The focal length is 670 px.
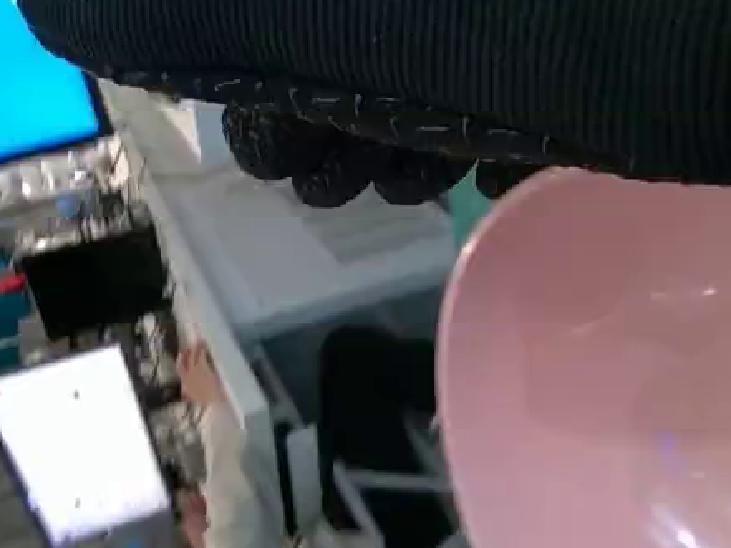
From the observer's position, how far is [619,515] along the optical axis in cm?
20.2

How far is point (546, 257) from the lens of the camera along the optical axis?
0.183 metres

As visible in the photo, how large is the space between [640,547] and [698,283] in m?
0.082

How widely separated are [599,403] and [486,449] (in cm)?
3.7

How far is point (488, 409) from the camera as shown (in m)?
0.208

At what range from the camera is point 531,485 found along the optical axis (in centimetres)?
20.7

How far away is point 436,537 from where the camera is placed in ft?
3.655

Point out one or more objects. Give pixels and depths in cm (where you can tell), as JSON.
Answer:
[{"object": "bowl", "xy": [648, 437], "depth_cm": 19.7}, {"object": "glove", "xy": [466, 22]}]

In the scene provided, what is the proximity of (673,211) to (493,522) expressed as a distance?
0.359 ft

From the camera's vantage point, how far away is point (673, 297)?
17.8 cm

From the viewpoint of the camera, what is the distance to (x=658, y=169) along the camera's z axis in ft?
0.190

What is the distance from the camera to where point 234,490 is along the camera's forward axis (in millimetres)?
967

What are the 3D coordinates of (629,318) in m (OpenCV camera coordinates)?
(0.072, 0.012, 0.187)

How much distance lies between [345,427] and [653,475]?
1.042 m

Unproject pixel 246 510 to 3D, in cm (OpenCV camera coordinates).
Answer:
(-17.3, 34.1, 95.4)
